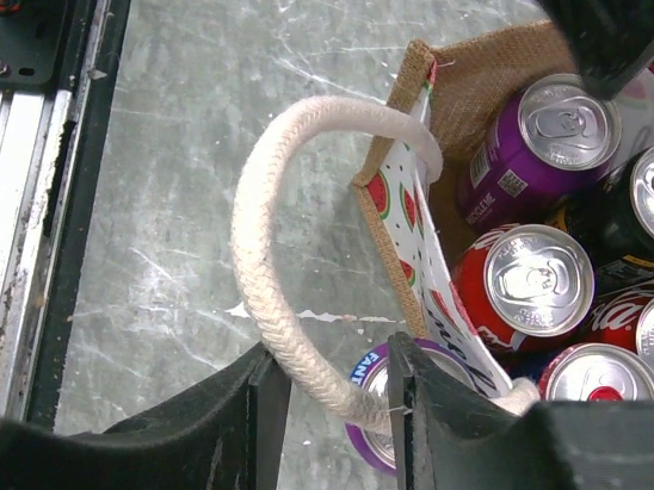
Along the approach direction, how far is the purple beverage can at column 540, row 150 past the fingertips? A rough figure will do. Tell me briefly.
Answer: Looks like 12 centimetres.
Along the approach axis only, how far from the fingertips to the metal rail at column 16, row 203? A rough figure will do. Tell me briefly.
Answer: 17 centimetres along the approach axis.
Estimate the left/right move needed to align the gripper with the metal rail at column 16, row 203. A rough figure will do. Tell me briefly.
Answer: Around 24 centimetres left.
